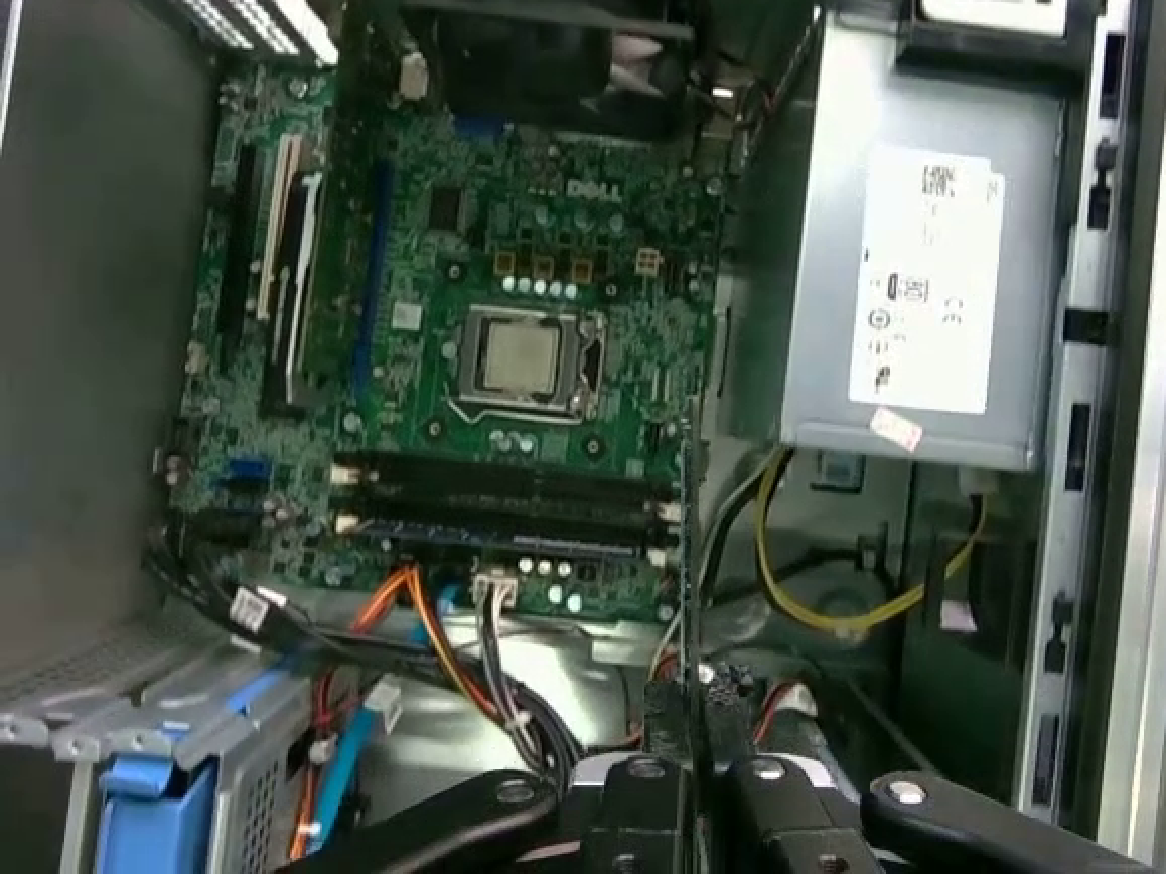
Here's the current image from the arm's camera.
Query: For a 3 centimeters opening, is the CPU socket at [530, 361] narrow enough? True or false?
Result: false
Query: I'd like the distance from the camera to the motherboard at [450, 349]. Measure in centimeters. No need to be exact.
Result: 37 centimeters
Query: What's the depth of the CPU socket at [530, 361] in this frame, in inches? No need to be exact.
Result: 15 inches
